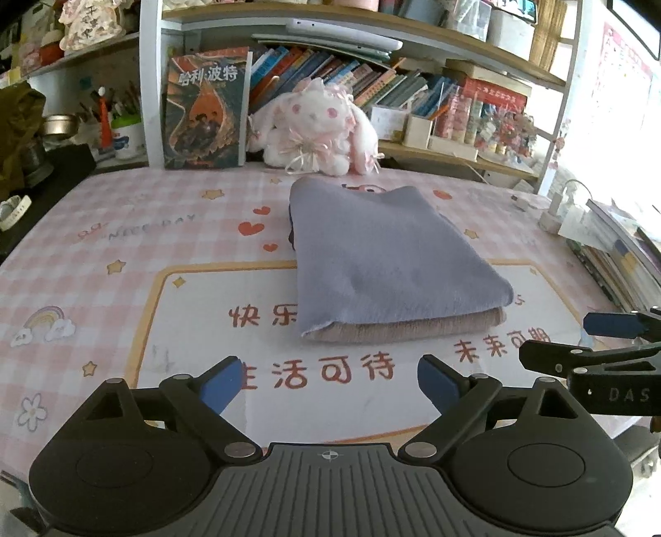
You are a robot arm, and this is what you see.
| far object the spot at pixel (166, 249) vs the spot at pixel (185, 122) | The spot at pixel (185, 122). |
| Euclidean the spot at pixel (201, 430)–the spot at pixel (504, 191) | 0.756 meters. |
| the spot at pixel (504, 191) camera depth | 0.623 meters. |
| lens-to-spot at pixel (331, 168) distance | 0.516 meters. |
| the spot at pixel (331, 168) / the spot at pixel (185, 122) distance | 0.292 meters. |
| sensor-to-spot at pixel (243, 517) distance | 0.040 meters. |
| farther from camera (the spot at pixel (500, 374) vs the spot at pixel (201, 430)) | The spot at pixel (500, 374). |
